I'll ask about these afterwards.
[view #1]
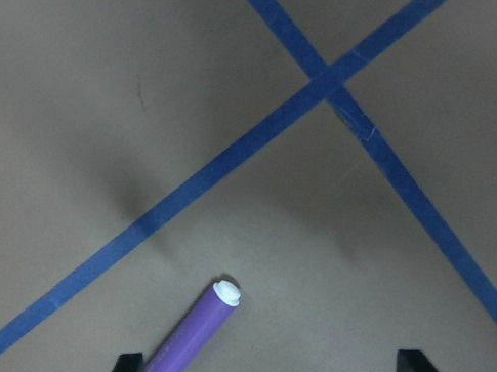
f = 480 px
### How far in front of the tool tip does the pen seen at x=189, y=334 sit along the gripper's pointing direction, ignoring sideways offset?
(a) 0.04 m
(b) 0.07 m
b

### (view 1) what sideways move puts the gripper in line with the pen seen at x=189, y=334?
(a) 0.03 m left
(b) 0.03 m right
a

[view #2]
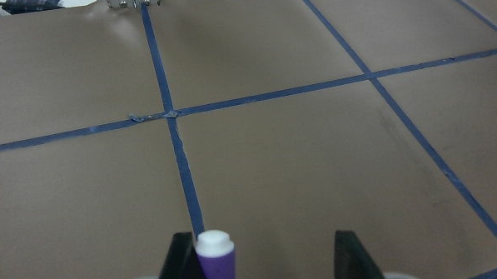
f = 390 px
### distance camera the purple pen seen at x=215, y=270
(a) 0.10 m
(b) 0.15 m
b

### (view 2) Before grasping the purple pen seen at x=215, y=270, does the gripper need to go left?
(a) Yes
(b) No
a

